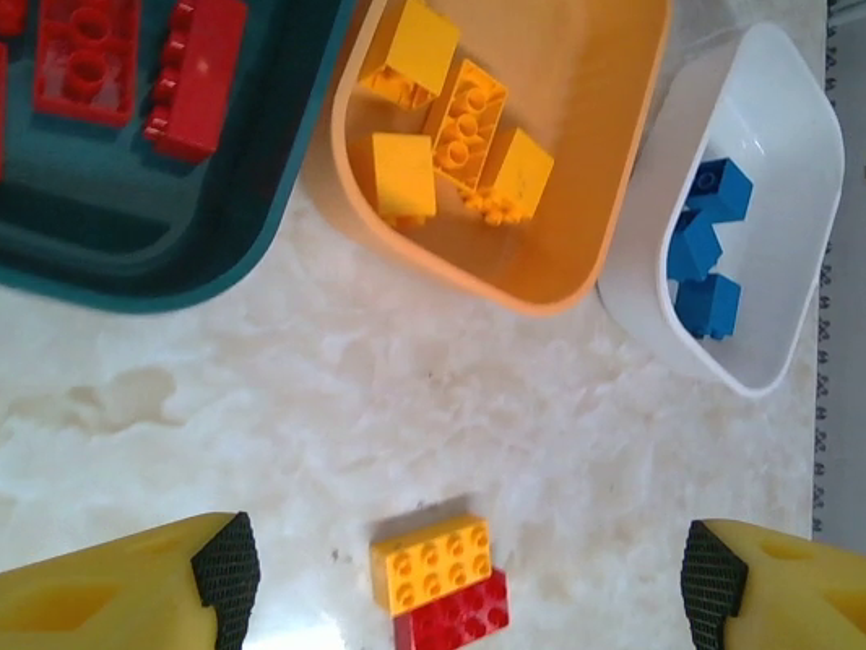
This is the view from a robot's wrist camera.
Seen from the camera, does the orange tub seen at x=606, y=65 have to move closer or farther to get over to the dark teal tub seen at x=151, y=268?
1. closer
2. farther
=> 1. closer
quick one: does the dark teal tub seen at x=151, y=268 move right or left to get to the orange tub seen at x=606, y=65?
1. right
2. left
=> 1. right
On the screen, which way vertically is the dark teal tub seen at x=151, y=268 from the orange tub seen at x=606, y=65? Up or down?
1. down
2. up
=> 1. down
